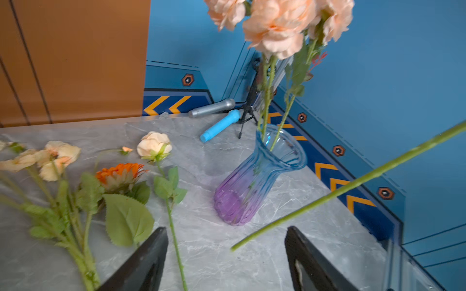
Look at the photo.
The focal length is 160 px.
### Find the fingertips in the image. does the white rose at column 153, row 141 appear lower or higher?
higher

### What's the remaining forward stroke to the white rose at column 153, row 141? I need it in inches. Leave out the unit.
11.3

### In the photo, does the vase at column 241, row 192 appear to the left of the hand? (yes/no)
no

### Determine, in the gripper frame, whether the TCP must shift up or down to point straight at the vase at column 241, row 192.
down

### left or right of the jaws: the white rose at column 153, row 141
left

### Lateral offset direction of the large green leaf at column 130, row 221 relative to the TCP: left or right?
left

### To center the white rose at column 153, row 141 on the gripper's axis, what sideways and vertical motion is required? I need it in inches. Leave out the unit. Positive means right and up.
[-7.1, -3.4]

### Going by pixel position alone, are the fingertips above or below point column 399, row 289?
above

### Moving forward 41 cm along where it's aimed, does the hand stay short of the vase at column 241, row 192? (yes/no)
no

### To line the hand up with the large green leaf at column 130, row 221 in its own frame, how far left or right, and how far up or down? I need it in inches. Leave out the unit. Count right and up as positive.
[-6.5, -5.8]

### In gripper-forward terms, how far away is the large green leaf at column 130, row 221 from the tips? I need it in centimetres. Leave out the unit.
12.6

